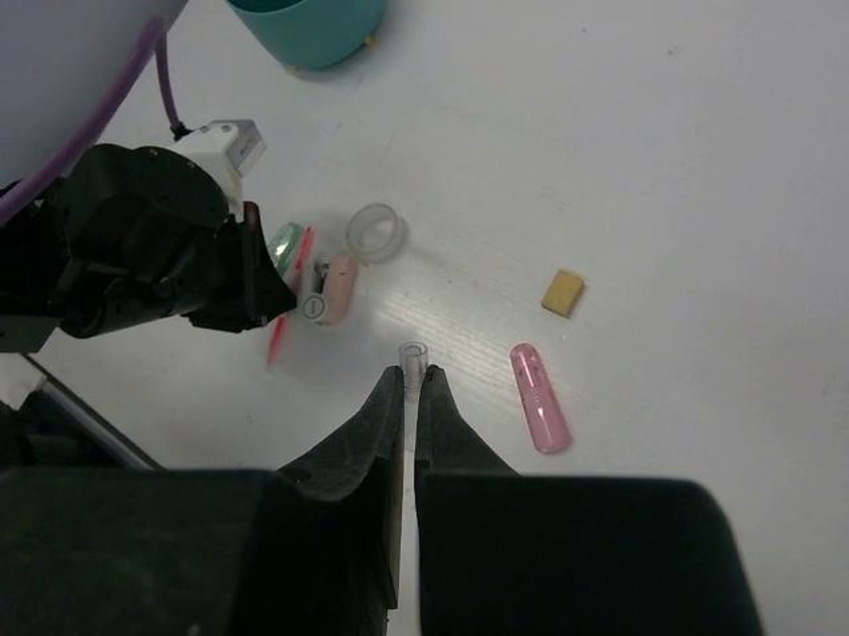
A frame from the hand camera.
Q: Would you say the pink pen at (547, 423) is wider than 0.04 meters? Yes or no?
A: No.
Q: Is the teal cup or the pink pen at (547, 423) the nearer one?
A: pink pen
Q: What is the longest measurement of the pink pen at (547, 423) in m? Digits only.
A: 0.087
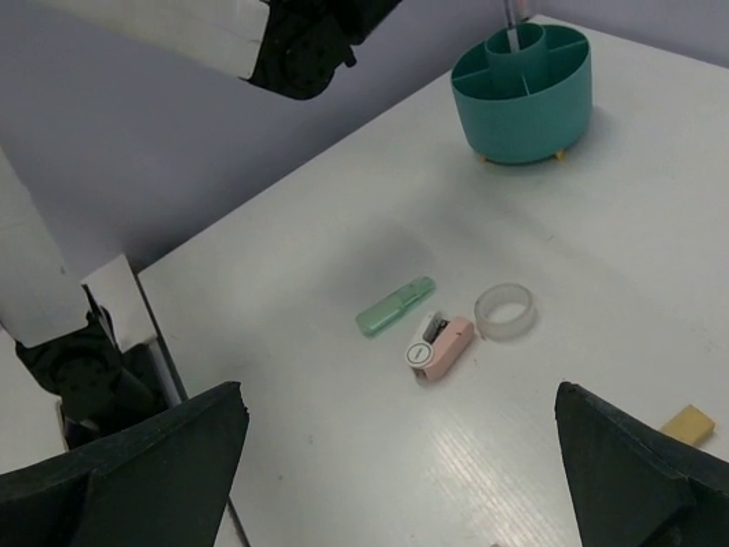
Q: Would you say the teal cup is wider than 0.18 meters? Yes or no?
A: No.
Q: Is the teal cup or the small tan block at (691, 426) the nearer one?
A: small tan block
